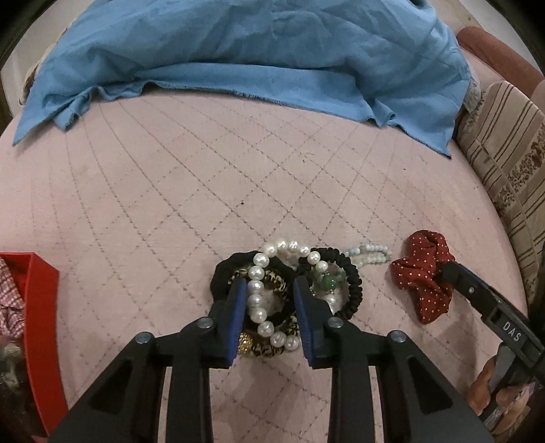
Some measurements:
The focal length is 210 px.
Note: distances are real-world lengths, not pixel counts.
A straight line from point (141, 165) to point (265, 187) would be 12 centimeters long.
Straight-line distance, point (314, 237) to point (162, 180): 14 centimeters.
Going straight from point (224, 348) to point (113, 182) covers 18 centimeters.
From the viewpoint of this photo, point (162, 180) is 16 centimeters away.
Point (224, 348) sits 6 centimeters from the camera.
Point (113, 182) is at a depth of 15 centimeters.
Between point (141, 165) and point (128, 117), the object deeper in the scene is point (128, 117).
